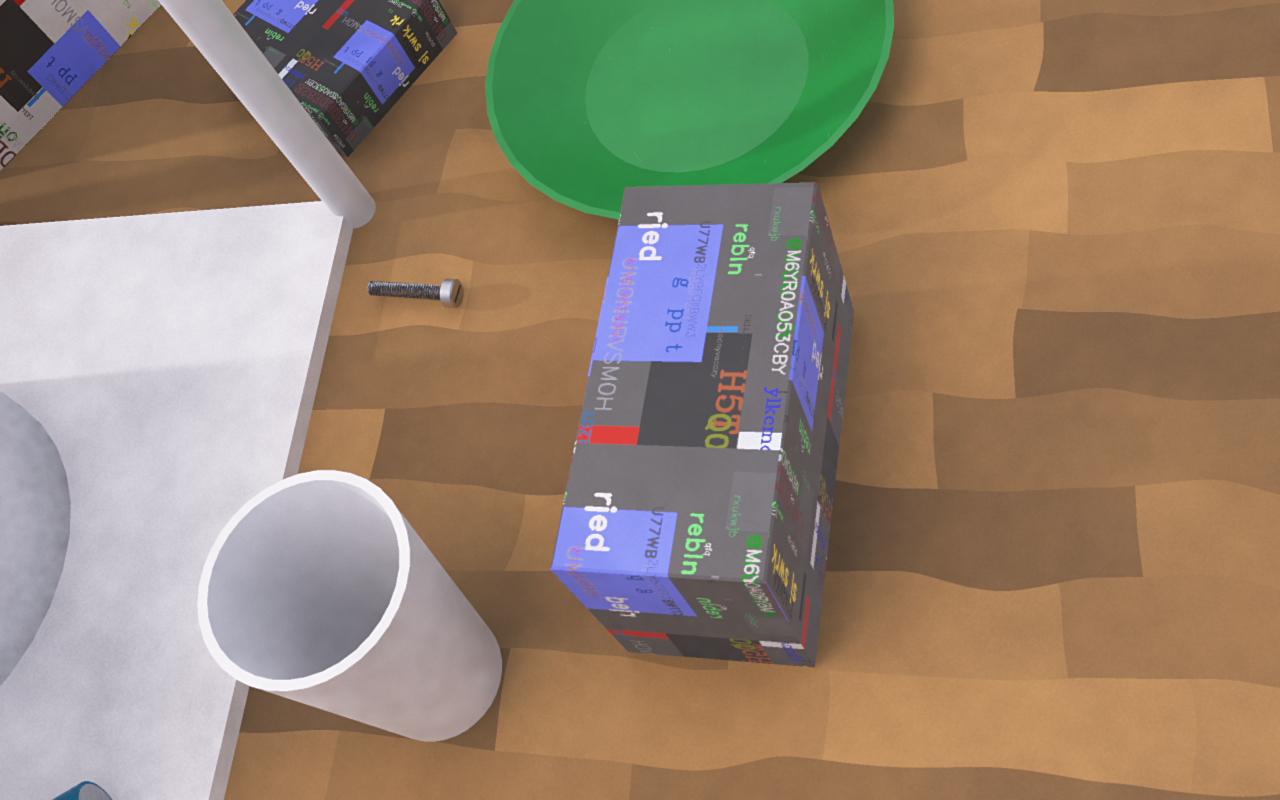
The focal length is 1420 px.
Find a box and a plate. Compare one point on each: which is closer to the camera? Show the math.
Box: pixel (711, 425), depth ≈ 40.8 cm
Plate: pixel (677, 90), depth ≈ 57.0 cm
Compare the depths: 40.8 < 57.0
Closer to the camera: box
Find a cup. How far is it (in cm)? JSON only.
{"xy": [331, 596], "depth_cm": 46.0}
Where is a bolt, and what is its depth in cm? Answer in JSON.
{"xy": [421, 291], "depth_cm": 55.4}
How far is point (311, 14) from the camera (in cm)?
61.3
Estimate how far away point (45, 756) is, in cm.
50.4
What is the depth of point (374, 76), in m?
0.597
